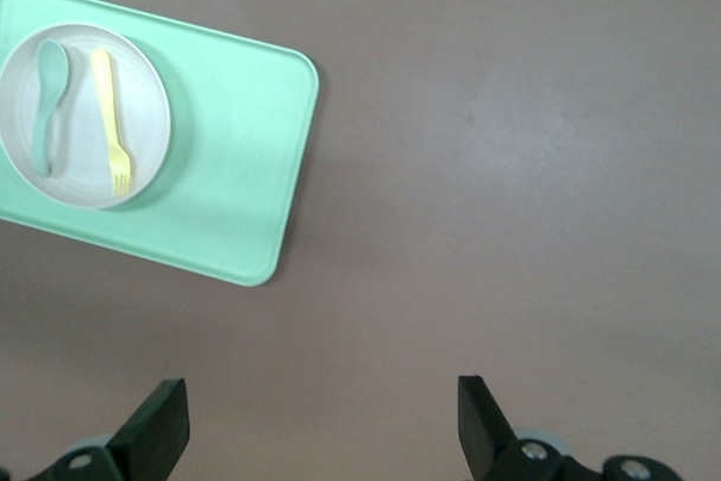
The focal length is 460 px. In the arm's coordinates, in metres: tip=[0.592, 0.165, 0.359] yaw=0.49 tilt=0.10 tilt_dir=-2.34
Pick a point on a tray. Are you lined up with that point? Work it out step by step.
Tray: at (212, 214)
Going straight down, the gripper lands at: (369, 224)
Error right in the picture ~ -0.180 m
Error up in the picture ~ 0.012 m
Picture right, in the arm's axes = (cos(yaw), sin(yaw)) = (cos(0.49), sin(0.49)) = (0.882, 0.471)
Picture up, in the arm's axes = (-sin(yaw), cos(yaw)) = (-0.471, 0.882)
Move = error right * picture right + error up * picture up = -0.180 * (0.882, 0.471) + 0.012 * (-0.471, 0.882) = (-0.164, -0.074) m
Target = tip + move = (0.592, 0.165) + (-0.164, -0.074) = (0.428, 0.091) m
Length of the move = sqrt((-0.164)**2 + (-0.074)**2) = 0.180 m
Lined up (within 0.02 m)? 0.180 >= 0.02, so no
